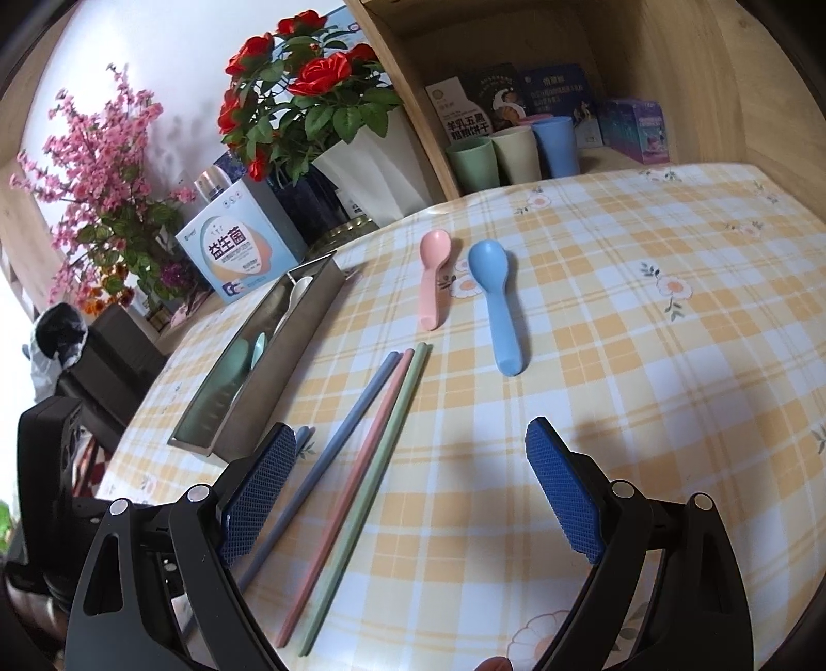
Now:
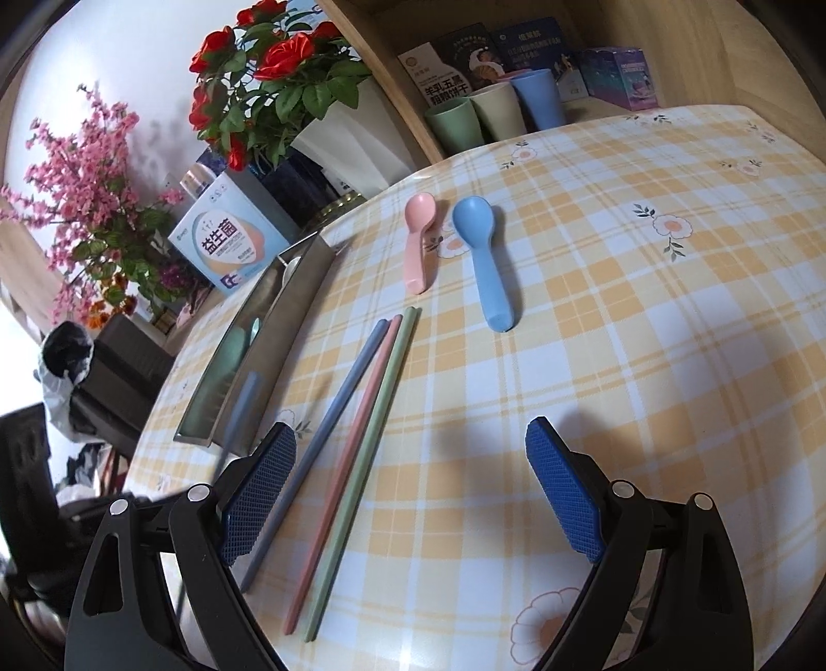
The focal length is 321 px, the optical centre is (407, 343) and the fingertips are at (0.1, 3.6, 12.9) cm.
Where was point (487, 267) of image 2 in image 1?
[500, 312]
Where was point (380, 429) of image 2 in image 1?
[387, 456]
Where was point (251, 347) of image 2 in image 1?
[259, 362]
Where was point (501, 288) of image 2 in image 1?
[512, 333]
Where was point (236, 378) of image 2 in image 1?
[239, 390]
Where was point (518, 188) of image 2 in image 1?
[531, 235]
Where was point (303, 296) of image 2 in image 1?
[311, 316]
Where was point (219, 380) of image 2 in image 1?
[218, 389]
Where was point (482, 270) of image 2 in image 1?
[496, 314]
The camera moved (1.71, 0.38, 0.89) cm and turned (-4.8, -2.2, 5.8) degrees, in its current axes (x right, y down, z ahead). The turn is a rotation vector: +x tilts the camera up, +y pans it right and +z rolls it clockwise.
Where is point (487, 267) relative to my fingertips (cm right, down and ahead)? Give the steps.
In image 1: (500, 312)
Lens distortion: small
Without the rotation = (500, 312) rotated by (4.8, 2.2, -5.8) degrees = (510, 274)
Disparity in x = 510 - 487 = 23 px
Pixels from centre = 510 - 407 = 103 px
Depth = (focal length × move right - pixels from centre × move ahead) / disparity = (321 × 1.71 - 103 × 0.89) / 23 = (548.91 - 91.67) / 23 = 457.24 / 23 = 19.9 cm
Right of the camera ≈ 5.1 cm
Down from the camera ≈ -4.9 cm
Offset = (right, down, depth) - fingertips = (5.1, -4.9, 19.9) - (0.1, 3.6, 12.9) = (5.0, -8.5, 7.0) cm
Between the fingers? no
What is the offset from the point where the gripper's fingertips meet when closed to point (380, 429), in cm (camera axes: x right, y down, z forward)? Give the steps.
In image 1: (387, 456)
Lens distortion: small
Without the rotation = (387, 456) rotated by (4.8, 2.2, -5.8) degrees = (410, 427)
Disparity in x = 410 - 380 = 30 px
Pixels from centre = 410 - 407 = 3 px
Depth = (focal length × move right - pixels from centre × move ahead) / disparity = (321 × 1.71 - 3 × 0.89) / 30 = (548.91 - 2.67) / 30 = 546.24 / 30 = 18.2 cm
Right of the camera = (x - centre x) × depth / focal length = (380 - 407) × 18.2 / 321 = -1.5 cm
Down from the camera = (y - centre y) × depth / focal length = (429 - 343) × 18.2 / 321 = 4.9 cm
Offset = (right, down, depth) - fingertips = (-1.5, 4.9, 18.2) - (0.1, 3.6, 12.9) = (-1.6, 1.3, 5.3) cm
Between the fingers? no
